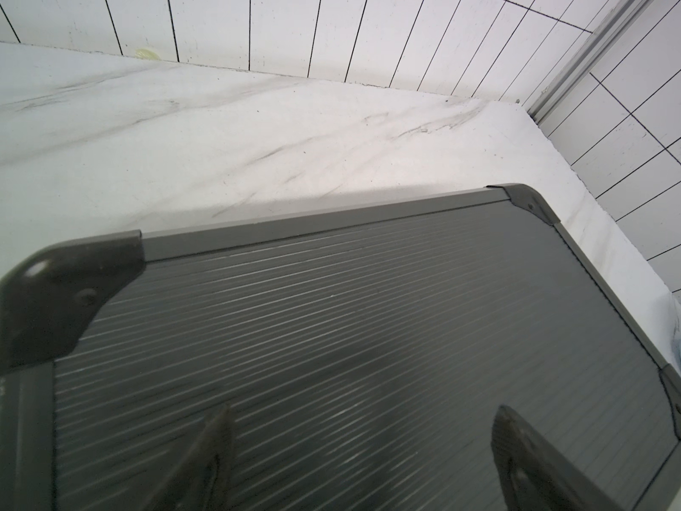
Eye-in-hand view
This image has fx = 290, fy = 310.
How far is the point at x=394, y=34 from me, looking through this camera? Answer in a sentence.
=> It's about 38.5 cm away.
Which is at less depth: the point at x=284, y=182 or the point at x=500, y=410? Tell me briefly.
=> The point at x=500, y=410, by the look of it.
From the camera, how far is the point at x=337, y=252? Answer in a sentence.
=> It's 16.2 cm away.
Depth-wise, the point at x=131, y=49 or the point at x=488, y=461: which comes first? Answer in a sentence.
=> The point at x=488, y=461 sits closer.
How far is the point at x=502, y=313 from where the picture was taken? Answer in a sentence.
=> It's roughly 17.1 cm from the lens.
